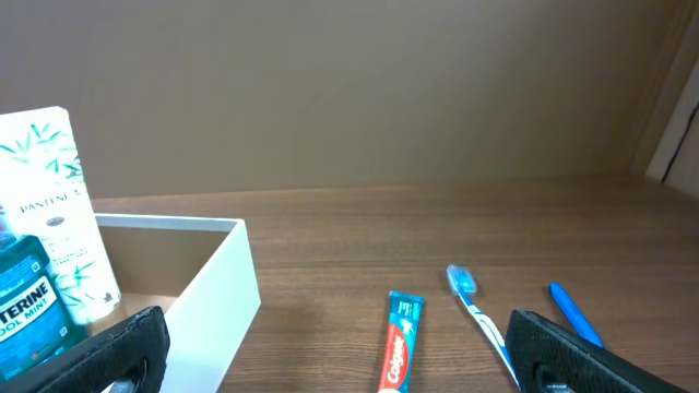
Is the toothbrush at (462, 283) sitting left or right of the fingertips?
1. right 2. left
1. right
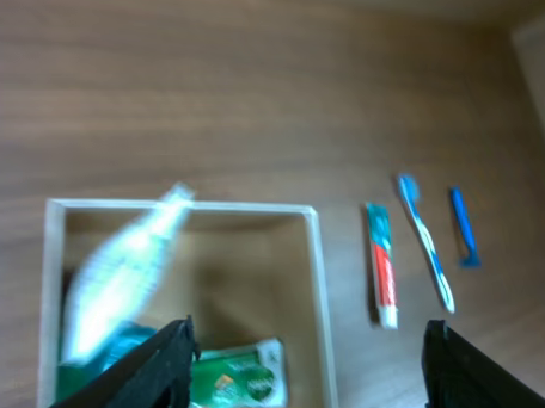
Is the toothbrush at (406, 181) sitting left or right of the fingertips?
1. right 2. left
1. right
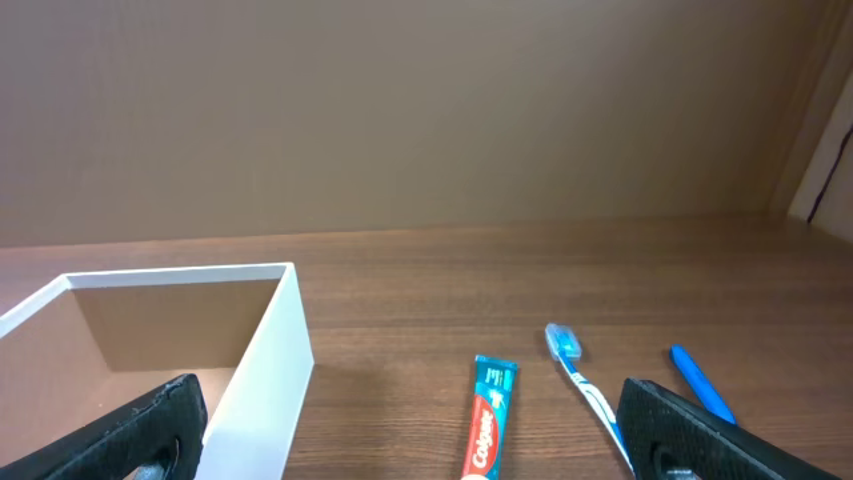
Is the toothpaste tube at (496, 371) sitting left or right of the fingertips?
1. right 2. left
1. right
